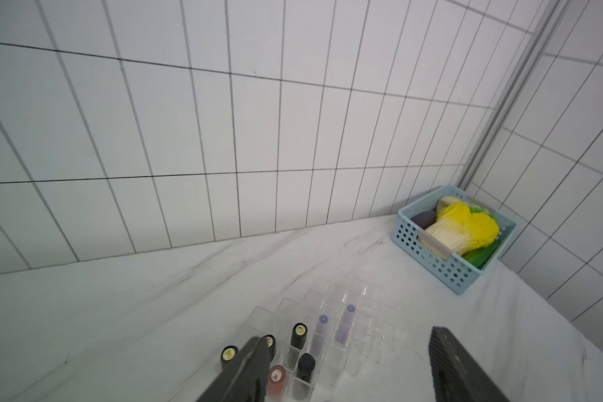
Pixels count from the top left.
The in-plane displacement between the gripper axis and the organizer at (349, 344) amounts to 2 cm right and 25 cm down.
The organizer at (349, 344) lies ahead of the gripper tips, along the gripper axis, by 18 cm.
